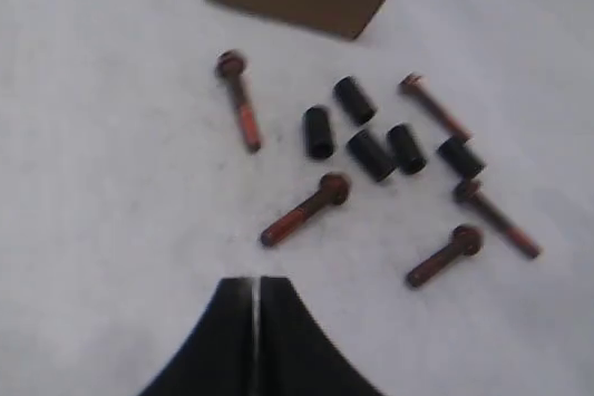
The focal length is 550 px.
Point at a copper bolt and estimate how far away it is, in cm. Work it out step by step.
Pixel: (468, 194)
Edges: (459, 183), (534, 258)
Apparent size = sqrt((534 - 459)^2 + (258 - 183)^2) = 106 px
Physical size ≈ 7.2 cm
Distance from the camera = focal length * physical size / apparent size = 550 * 7.2 / 106 = 37.4 cm
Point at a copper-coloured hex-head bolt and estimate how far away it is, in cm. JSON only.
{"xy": [334, 186], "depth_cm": 31.7}
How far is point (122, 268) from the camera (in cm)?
23.7
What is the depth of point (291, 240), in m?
0.294
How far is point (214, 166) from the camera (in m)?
0.304
